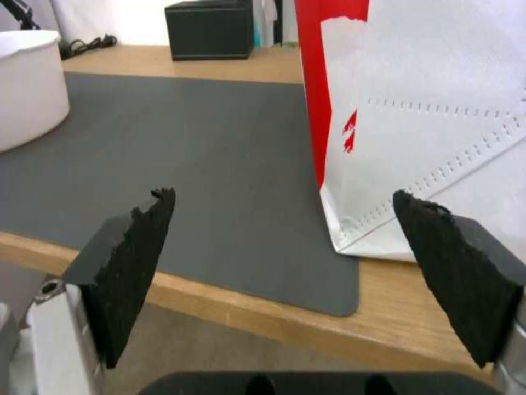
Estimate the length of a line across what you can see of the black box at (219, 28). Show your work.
Real size ≈ 21.5 cm
Edges: (167, 30), (253, 28)
Apparent size = sqrt((253 - 167)^2 + (30 - 28)^2) = 86 px
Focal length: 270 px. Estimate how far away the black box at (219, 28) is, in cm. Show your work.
Distance = focal length * real size / apparent size = 270 * 21.5 / 86 = 67.5 cm
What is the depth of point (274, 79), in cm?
55.2
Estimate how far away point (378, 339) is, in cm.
18.6
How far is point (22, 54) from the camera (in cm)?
35.0
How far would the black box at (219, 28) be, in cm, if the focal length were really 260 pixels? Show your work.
Distance = focal length * real size / apparent size = 260 * 21.5 / 86 = 65.0 cm
